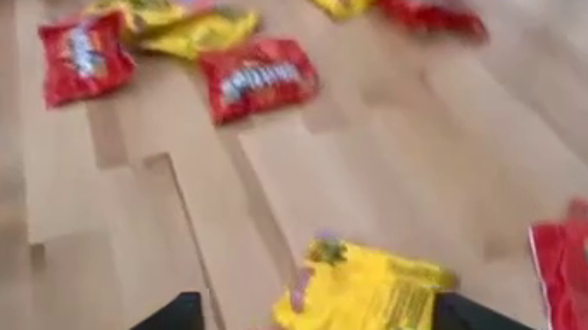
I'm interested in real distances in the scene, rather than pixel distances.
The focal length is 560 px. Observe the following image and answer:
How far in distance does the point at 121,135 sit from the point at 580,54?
0.32m

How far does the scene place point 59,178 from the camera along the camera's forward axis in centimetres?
33.0

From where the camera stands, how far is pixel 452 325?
0.09 metres

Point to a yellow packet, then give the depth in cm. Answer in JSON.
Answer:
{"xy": [370, 299], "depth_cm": 23.8}

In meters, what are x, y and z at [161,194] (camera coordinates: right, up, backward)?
(-0.076, -0.017, -0.318)

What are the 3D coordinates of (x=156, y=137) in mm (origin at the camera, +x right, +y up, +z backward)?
(-87, 17, -354)

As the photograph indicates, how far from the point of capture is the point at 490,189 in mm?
314

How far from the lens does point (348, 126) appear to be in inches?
14.05

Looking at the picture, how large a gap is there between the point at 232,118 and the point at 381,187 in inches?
4.31

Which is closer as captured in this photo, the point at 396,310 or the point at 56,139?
the point at 396,310

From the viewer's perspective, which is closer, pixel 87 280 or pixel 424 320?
pixel 424 320

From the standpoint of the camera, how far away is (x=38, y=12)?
1.568 ft

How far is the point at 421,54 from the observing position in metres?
0.41

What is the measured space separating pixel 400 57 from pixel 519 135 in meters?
0.10

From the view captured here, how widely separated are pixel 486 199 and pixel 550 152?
5.7 centimetres

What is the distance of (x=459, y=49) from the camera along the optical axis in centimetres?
41.5

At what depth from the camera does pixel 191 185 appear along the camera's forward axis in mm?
322
